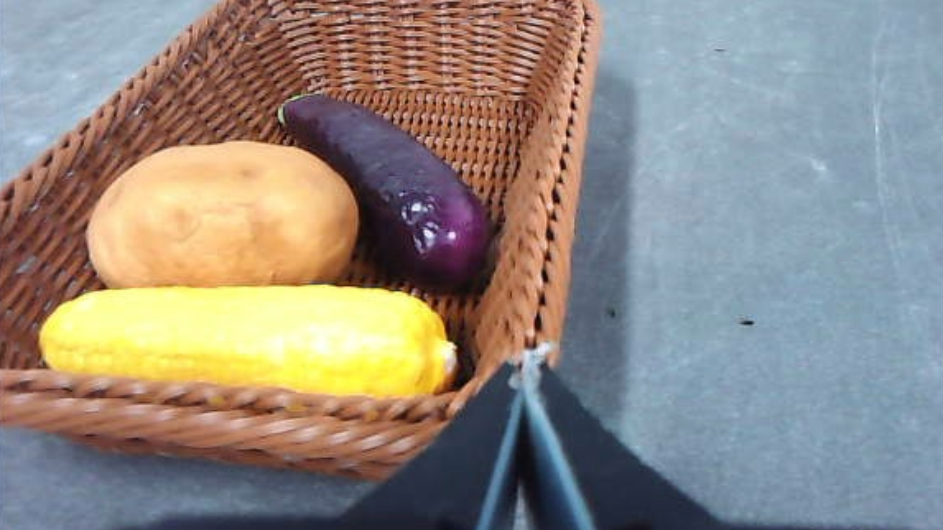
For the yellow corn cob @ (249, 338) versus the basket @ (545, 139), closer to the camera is the yellow corn cob.
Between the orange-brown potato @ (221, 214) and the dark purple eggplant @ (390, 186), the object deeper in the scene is the dark purple eggplant.
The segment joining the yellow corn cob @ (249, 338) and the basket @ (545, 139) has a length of 6in.
